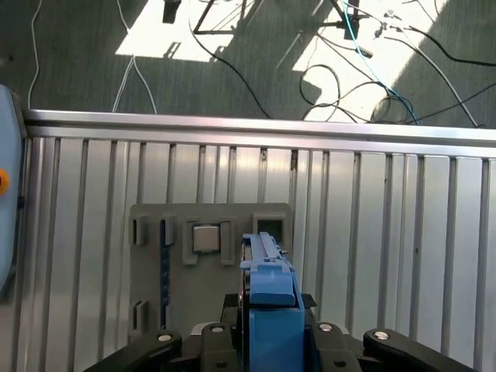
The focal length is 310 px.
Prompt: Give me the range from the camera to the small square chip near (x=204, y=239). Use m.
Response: It's 0.381 m away.

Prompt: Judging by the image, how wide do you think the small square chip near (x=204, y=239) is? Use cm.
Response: 3.3 cm or so.

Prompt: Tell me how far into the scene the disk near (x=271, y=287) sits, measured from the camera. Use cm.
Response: Somewhere near 12.5 cm.

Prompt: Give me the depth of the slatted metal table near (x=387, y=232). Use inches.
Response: It's 15.3 in away.

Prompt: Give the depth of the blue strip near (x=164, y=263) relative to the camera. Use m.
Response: The camera is 0.378 m from the blue strip near (x=164, y=263).

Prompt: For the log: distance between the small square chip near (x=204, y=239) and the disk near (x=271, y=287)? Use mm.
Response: My estimate is 265 mm.

